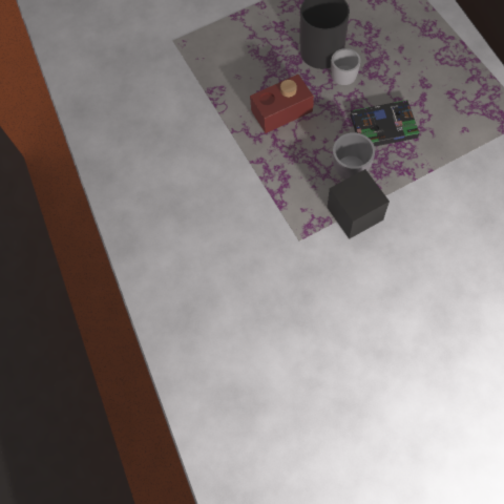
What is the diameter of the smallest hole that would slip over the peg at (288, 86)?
2 cm
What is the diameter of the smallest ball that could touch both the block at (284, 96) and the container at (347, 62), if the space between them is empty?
4 cm
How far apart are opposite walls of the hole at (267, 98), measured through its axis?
2 cm
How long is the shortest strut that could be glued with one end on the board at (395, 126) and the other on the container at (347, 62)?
4 cm
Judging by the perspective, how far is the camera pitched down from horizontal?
67 degrees
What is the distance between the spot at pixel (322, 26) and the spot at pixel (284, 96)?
13 cm
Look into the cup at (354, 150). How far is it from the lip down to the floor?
4 cm
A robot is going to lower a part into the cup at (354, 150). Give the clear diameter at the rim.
4 cm
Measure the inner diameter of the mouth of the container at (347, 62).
3 cm
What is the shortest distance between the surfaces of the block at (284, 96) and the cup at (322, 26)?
4 cm
